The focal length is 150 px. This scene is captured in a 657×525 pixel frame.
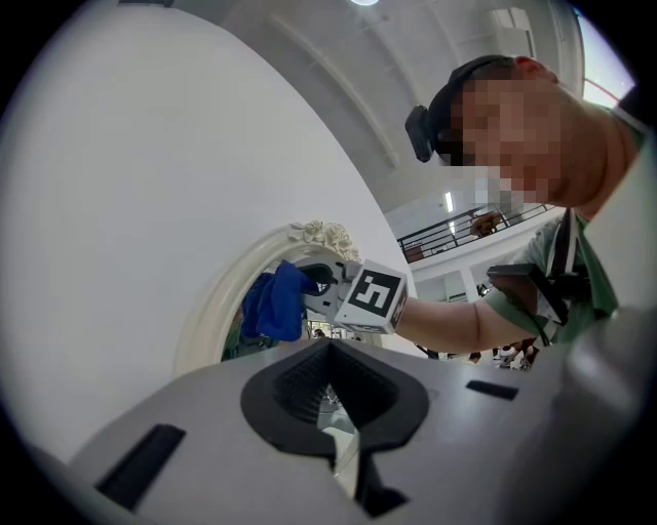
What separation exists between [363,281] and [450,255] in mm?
3797

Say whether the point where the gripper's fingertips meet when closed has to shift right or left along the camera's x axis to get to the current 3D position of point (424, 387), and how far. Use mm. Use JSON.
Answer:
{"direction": "right", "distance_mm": 30}

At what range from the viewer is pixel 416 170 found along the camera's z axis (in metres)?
3.72

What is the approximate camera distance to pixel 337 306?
0.22 metres

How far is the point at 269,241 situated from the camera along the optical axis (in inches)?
10.10

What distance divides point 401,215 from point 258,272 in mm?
5380

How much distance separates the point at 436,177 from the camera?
141.23 inches

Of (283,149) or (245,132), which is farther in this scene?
(283,149)

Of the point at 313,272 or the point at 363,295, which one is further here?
the point at 313,272

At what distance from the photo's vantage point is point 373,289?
180mm

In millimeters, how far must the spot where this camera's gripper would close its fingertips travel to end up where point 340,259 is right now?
158

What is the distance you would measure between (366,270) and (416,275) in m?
3.93

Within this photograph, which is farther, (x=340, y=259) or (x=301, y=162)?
(x=301, y=162)

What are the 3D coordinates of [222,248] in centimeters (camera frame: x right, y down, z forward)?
(-15.4, -2.0, 19.6)

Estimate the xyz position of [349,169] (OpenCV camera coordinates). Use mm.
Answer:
(153, -713, 1083)

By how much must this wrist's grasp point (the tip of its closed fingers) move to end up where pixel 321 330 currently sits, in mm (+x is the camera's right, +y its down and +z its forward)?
(-27, 112, 244)

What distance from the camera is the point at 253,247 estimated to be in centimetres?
23.0

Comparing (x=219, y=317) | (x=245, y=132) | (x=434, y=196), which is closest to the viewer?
(x=219, y=317)

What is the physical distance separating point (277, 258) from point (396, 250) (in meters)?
1.39

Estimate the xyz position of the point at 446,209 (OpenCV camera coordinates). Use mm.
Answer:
(3569, -1617, 3968)

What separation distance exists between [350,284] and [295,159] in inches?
18.48

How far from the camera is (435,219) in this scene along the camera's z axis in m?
4.14

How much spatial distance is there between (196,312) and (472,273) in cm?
410.2

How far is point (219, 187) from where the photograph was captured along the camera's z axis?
0.707 ft

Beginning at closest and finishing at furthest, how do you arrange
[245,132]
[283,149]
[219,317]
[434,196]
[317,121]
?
1. [219,317]
2. [245,132]
3. [283,149]
4. [317,121]
5. [434,196]

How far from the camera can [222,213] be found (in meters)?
0.21

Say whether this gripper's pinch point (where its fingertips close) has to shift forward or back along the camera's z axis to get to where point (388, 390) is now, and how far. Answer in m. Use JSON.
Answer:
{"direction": "back", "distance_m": 0.056}
